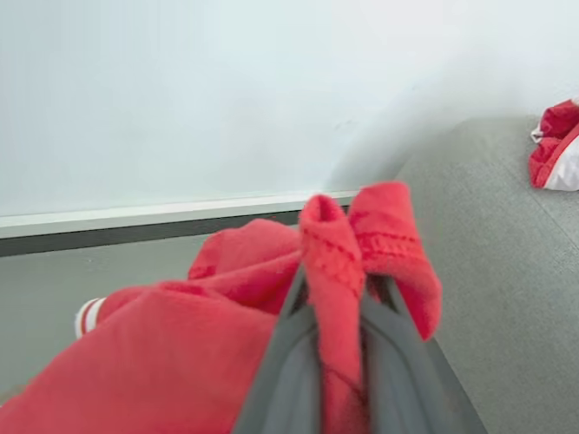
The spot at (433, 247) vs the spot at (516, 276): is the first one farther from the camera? yes
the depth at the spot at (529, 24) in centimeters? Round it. 60cm
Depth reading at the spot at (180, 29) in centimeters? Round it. 44cm
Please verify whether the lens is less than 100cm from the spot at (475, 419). yes
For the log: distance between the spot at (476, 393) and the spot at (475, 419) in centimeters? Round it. 3cm
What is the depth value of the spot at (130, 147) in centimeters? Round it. 53cm
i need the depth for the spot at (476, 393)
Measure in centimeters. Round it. 50cm
